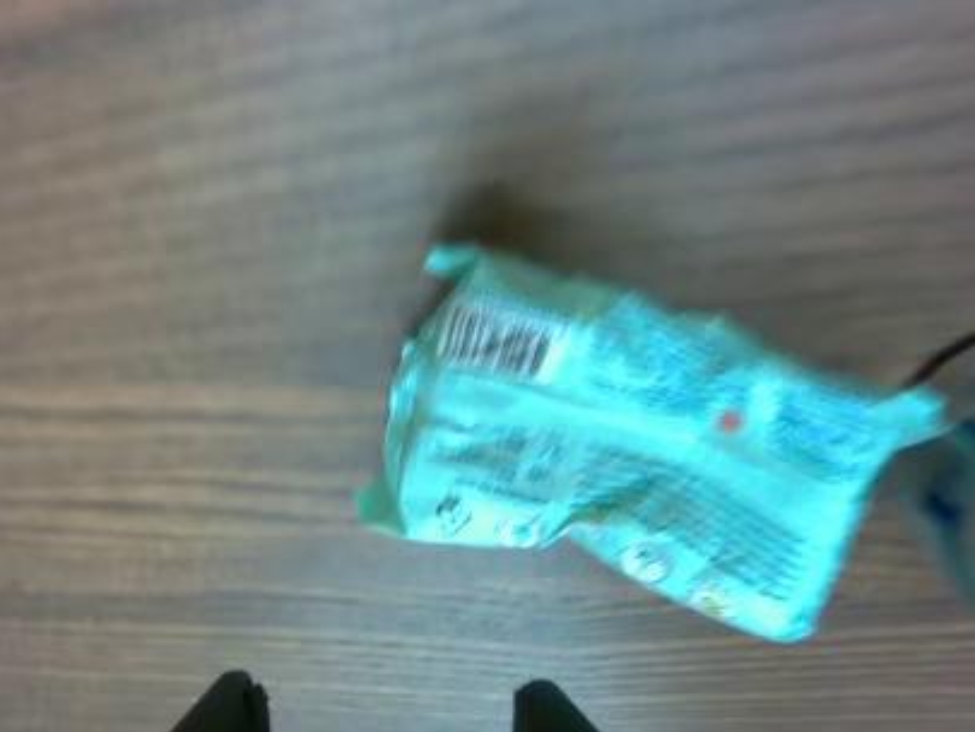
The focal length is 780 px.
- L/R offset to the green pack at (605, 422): Right: 5cm
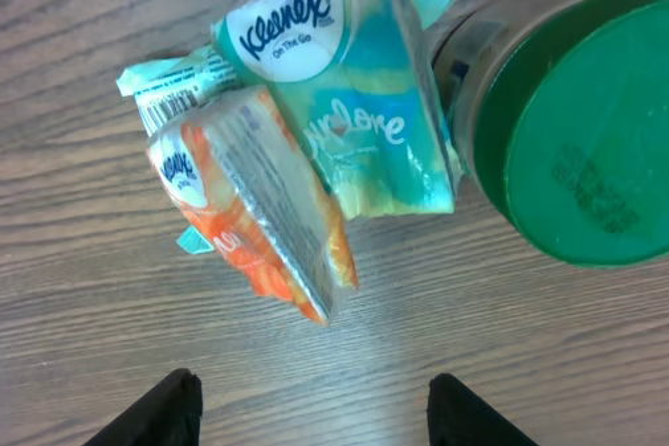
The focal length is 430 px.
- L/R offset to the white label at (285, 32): Left: 1cm
